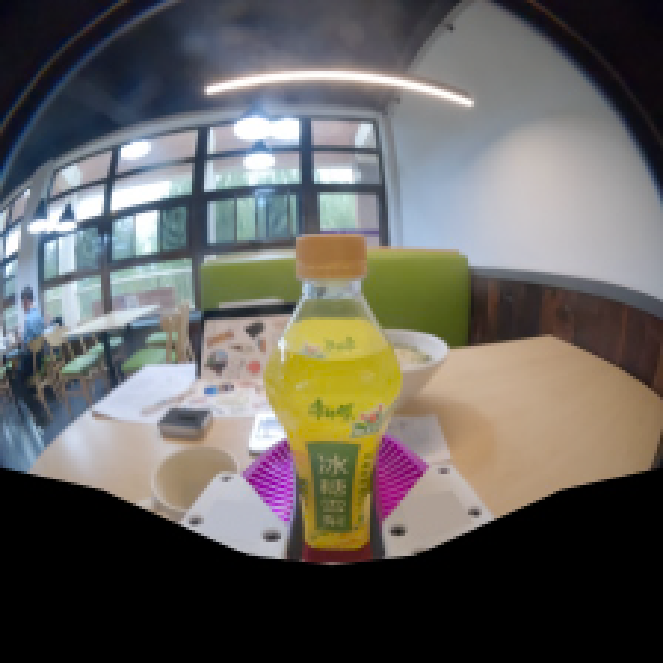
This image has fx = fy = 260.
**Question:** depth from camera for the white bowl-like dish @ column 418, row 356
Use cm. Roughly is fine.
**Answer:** Depth: 43 centimeters.

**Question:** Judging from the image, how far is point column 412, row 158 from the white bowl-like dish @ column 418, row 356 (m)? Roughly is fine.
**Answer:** Estimated: 2.62 meters.

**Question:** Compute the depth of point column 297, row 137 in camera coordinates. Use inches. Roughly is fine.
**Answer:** About 102 inches from the camera.

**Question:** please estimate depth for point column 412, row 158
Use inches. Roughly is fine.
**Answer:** The camera is 85 inches from point column 412, row 158.

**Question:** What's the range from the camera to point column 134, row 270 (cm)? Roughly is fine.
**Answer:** 248 centimeters or so.

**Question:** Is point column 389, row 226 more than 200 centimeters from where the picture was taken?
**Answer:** yes

